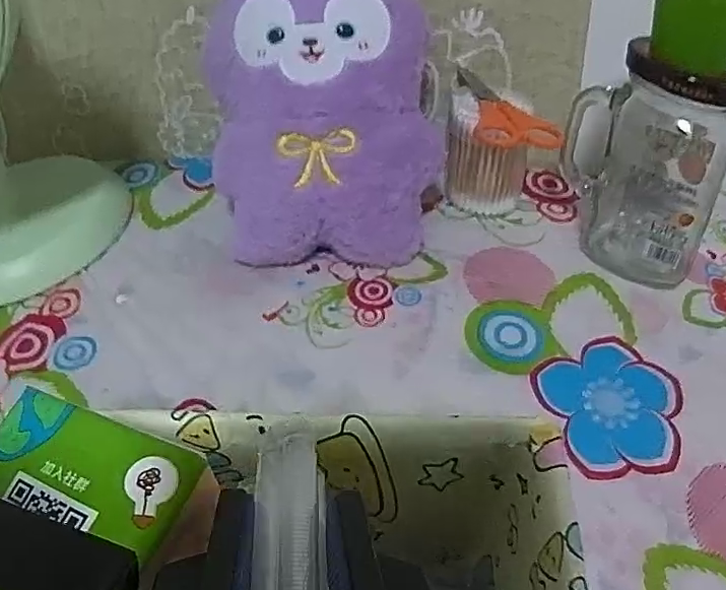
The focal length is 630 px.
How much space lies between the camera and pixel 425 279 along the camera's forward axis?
0.374 meters

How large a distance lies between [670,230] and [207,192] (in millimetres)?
319

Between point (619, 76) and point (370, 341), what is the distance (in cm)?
28.5

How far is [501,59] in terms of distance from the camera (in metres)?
0.429

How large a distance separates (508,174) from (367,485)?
0.911 ft

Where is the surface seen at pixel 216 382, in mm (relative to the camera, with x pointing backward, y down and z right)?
(-315, 45, -75)

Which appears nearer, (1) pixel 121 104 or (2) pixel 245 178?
(2) pixel 245 178

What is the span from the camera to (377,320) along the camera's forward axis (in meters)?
0.349

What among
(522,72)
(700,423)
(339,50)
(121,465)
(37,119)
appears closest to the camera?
(121,465)

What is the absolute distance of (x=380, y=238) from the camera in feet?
1.201

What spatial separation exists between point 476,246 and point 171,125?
10.32 inches

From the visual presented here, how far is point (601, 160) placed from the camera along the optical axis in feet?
1.183

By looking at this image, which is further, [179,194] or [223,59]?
[179,194]

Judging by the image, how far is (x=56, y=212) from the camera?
0.402 metres

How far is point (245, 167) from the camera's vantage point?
35.3 centimetres

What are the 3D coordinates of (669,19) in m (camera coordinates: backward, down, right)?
(-0.284, -0.149, 0.167)

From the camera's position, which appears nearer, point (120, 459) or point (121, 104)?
point (120, 459)

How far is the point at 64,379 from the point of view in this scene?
0.315m

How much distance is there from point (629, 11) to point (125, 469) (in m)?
0.442

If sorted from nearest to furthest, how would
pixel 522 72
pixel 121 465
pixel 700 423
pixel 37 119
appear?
pixel 121 465
pixel 700 423
pixel 522 72
pixel 37 119

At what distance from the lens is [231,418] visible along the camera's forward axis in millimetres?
175

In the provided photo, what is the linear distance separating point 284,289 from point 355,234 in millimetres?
53

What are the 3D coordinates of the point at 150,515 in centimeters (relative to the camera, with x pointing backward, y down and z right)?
(-10.4, 4.0, -3.8)
